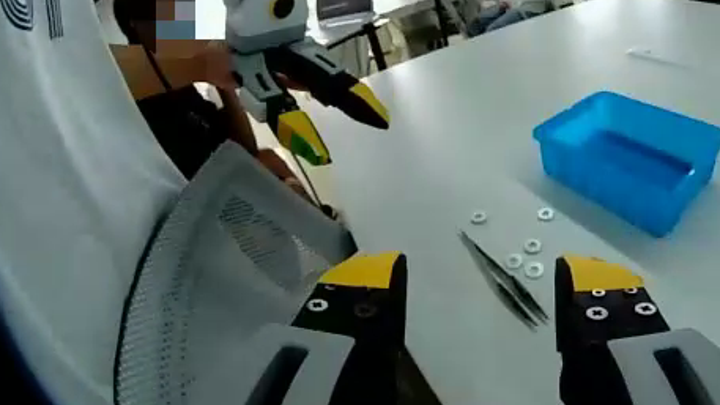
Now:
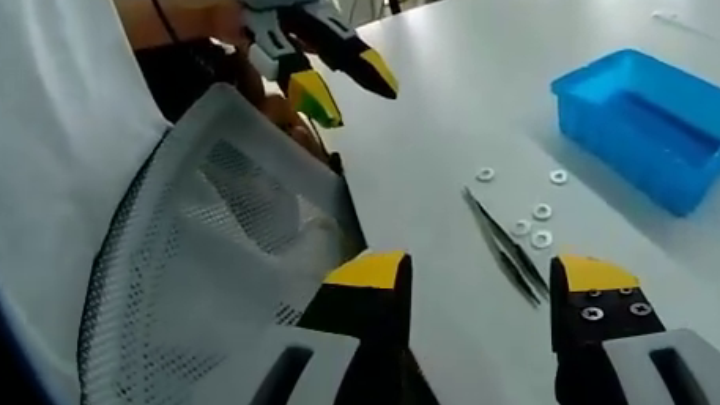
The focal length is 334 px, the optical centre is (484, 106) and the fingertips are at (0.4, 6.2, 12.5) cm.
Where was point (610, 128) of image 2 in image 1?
[590, 165]
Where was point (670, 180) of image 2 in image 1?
[648, 206]
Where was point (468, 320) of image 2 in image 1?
[473, 345]
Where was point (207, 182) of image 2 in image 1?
[222, 231]
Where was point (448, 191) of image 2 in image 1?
[444, 232]
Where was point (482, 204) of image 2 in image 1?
[477, 243]
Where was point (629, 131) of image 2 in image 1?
[607, 166]
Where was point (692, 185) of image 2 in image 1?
[668, 208]
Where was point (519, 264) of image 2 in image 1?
[515, 293]
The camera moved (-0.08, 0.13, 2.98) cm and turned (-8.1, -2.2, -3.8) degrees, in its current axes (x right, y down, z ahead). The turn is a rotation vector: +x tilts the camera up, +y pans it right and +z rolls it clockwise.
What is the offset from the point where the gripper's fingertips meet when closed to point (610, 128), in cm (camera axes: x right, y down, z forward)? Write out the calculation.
Same point in image 1: (590, 165)
Lens distortion: too large to triangulate
Estimated depth ≈ 25.7 cm
Right of the camera ≈ 10.3 cm
Down from the camera ≈ 1.8 cm
Offset = (right, down, depth) - fingertips = (10.3, 1.8, 25.7) - (0.4, 6.2, 12.5) = (9.9, -4.4, 13.2) cm
Between the fingers? no
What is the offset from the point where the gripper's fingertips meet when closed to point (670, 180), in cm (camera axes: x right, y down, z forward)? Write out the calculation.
Same point in image 1: (648, 206)
Lens distortion: too large to triangulate
Estimated depth ≈ 21.3 cm
Right of the camera ≈ 13.6 cm
Down from the camera ≈ 5.4 cm
Offset = (right, down, depth) - fingertips = (13.6, 5.4, 21.3) - (0.4, 6.2, 12.5) = (13.2, -0.8, 8.8) cm
Between the fingers? no
